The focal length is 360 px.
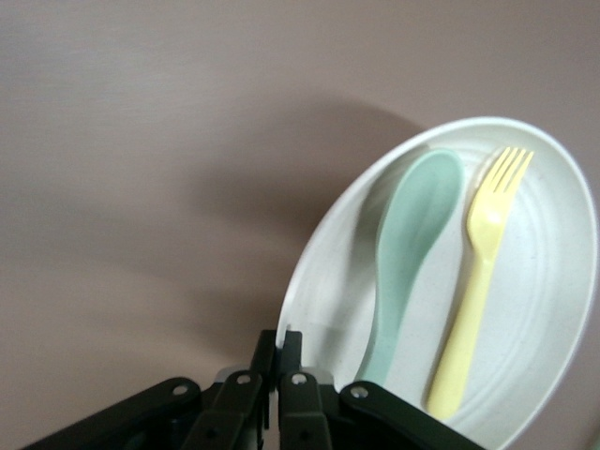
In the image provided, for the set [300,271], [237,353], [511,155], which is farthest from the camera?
[237,353]

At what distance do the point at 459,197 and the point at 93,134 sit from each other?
212 mm

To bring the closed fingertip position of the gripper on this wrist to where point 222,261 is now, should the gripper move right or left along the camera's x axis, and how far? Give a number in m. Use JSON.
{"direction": "left", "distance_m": 0.042}

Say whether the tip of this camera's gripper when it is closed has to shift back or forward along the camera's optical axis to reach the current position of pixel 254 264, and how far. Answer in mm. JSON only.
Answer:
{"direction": "forward", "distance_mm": 78}

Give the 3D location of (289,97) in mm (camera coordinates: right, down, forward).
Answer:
(-8, -81, 223)

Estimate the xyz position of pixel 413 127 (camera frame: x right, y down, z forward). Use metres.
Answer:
(0.073, -0.066, 0.237)

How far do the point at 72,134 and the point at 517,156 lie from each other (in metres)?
0.249

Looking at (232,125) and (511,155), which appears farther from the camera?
(232,125)

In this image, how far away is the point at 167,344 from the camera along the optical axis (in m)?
0.245

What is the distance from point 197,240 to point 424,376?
0.166 metres

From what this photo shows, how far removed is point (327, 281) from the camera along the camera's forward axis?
0.585 feet

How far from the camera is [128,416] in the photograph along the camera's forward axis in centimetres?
10.0

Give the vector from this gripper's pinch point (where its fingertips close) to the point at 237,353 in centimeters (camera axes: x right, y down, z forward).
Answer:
(-3.5, 2.5, 8.9)

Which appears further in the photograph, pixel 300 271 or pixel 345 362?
pixel 345 362

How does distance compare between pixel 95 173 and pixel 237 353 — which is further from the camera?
pixel 237 353

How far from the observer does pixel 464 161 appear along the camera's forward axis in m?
0.184

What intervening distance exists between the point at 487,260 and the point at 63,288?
260 millimetres

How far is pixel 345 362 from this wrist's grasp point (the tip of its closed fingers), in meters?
0.042

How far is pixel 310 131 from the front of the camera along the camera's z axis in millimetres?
229

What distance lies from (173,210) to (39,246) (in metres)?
0.084

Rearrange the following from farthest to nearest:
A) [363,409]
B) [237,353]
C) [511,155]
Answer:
[237,353] → [511,155] → [363,409]

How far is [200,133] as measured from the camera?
0.724ft

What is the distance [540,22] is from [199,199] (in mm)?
247

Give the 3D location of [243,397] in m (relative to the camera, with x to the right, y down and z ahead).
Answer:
(-0.018, 0.052, 0.111)

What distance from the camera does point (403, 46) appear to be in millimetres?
226

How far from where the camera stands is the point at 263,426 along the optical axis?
12.8 cm

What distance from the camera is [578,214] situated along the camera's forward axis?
0.203 meters
